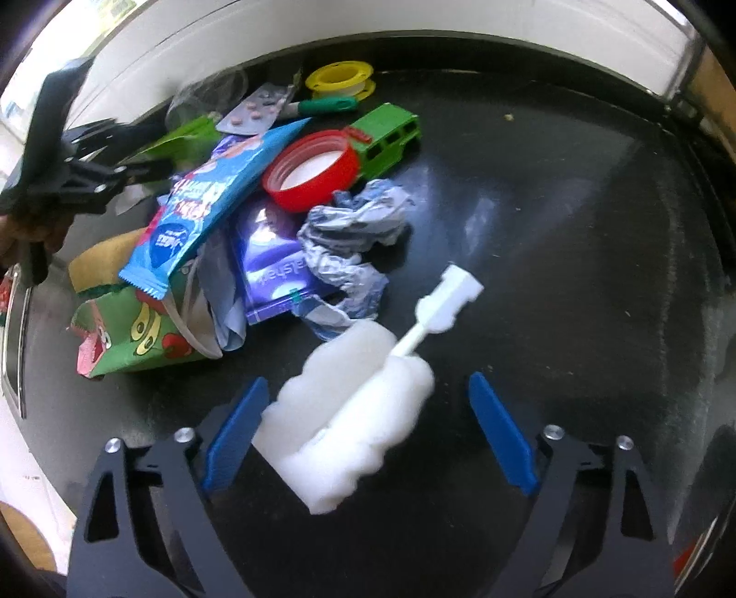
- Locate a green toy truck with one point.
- x=387, y=138
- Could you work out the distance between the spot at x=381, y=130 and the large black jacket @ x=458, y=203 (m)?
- no large black jacket in view
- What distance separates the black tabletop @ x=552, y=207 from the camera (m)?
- approx. 0.140 meters
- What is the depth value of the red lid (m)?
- approx. 0.131 meters
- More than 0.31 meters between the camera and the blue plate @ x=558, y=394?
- blue plate not visible
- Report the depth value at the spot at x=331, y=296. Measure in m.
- approx. 0.129 meters
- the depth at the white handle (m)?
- approx. 0.121 meters
